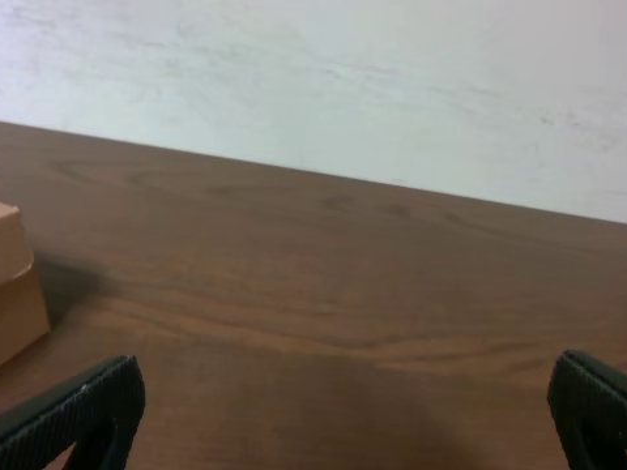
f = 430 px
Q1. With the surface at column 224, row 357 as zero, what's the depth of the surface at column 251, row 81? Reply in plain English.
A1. Relative to the camera, the surface at column 251, row 81 is deeper than the surface at column 224, row 357 by 0.247 meters.

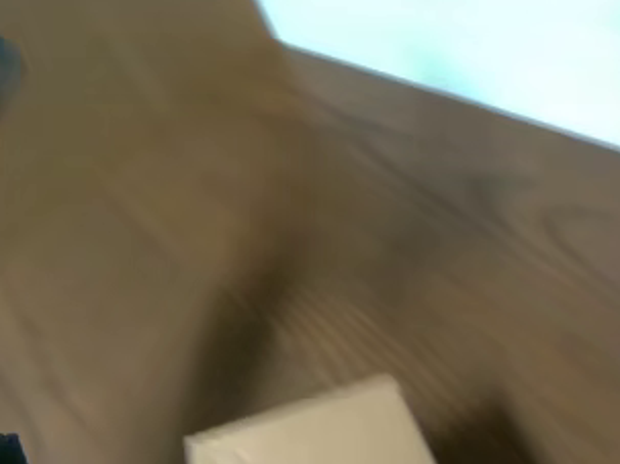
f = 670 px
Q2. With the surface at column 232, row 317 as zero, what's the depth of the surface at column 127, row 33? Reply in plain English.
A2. Relative to the camera, the surface at column 127, row 33 is deeper than the surface at column 232, row 317 by 0.249 meters.

